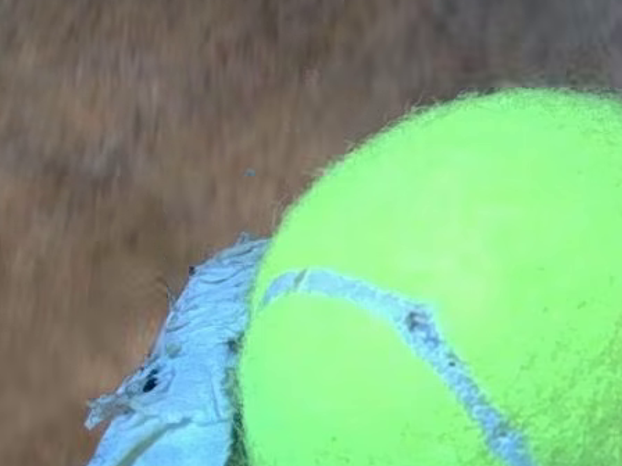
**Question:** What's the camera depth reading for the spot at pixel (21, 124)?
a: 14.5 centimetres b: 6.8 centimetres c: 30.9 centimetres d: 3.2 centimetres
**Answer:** c

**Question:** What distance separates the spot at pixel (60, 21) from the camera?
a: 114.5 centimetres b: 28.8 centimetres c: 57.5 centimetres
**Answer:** b

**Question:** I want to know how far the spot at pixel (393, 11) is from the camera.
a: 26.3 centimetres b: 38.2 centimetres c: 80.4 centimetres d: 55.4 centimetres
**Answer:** a

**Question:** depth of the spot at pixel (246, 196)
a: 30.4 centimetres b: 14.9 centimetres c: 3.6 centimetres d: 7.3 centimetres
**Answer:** a

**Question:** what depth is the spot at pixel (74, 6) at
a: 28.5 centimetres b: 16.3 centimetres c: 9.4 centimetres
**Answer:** a

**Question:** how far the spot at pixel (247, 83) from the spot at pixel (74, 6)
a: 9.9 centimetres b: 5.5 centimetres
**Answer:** b

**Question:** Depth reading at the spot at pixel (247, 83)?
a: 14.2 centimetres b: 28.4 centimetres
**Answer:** b

